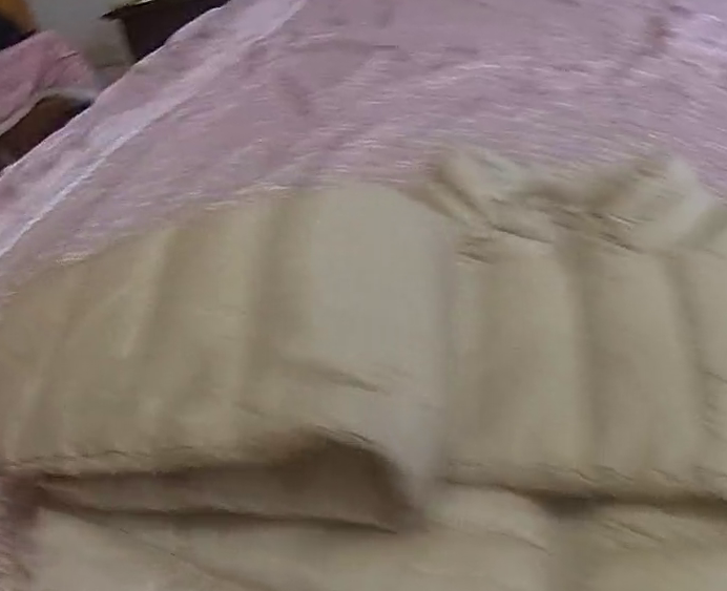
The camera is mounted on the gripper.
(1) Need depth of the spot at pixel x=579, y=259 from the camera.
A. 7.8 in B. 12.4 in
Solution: B
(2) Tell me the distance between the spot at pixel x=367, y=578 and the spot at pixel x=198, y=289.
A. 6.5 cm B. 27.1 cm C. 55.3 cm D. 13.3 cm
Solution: D
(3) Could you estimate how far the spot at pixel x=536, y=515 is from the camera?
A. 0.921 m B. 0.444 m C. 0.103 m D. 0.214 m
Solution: D
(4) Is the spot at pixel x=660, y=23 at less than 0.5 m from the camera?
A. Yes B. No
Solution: B
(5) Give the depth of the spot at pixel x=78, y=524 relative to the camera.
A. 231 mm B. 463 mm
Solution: A
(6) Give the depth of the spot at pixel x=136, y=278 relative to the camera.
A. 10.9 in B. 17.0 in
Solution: A
